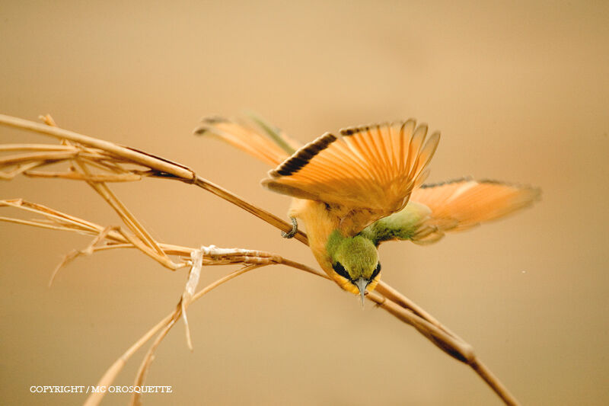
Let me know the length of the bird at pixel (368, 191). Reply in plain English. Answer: I'd say 15.5cm.
